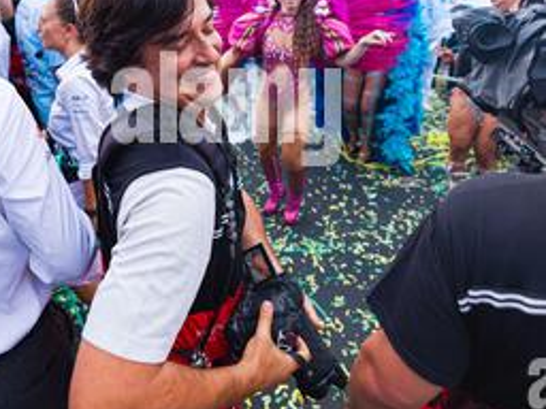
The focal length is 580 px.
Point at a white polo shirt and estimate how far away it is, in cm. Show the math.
Pixel: (154, 263)
Edges: (129, 358), (148, 101)
Size in pixels = sqrt((148 - 129)**2 + (358 - 101)**2) = 258 px
True size ~ 40.0 cm
Distance from the camera = focal length * true size / size in pixels = 580 * 40.0 / 258 = 89.9 cm
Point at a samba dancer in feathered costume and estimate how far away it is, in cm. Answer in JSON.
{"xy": [308, 24], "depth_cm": 311.9}
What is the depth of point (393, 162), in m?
4.052
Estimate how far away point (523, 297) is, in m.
0.835
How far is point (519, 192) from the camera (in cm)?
84.5
